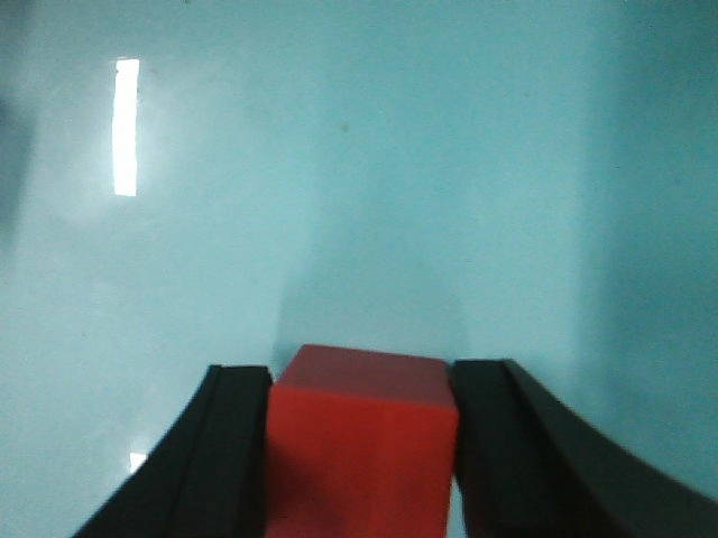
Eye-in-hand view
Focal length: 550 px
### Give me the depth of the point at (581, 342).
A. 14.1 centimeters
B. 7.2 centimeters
A

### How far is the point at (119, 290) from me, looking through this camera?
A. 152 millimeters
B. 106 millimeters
A

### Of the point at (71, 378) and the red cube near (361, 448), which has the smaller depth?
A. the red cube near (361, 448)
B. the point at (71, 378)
A

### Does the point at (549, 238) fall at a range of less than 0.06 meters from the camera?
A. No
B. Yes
A

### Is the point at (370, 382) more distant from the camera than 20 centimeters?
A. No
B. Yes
A

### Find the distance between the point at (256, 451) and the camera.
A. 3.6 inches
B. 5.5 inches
A

